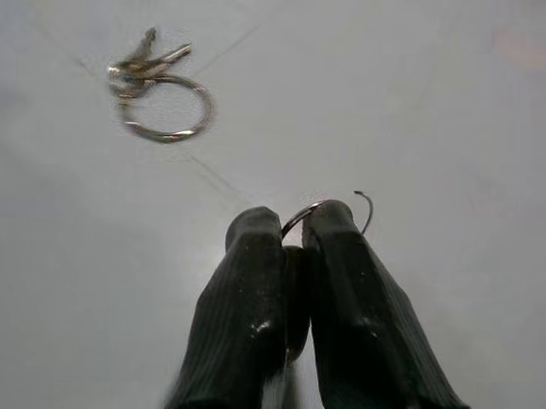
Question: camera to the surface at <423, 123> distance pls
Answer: 18.6 cm.

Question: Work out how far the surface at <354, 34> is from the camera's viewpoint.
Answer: 22.0 cm.

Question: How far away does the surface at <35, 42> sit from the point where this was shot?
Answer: 17.2 cm.

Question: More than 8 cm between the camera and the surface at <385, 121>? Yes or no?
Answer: Yes.

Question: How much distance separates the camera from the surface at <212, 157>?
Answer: 15.1 cm.

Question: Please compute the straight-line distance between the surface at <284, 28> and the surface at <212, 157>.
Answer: 10.9 cm.

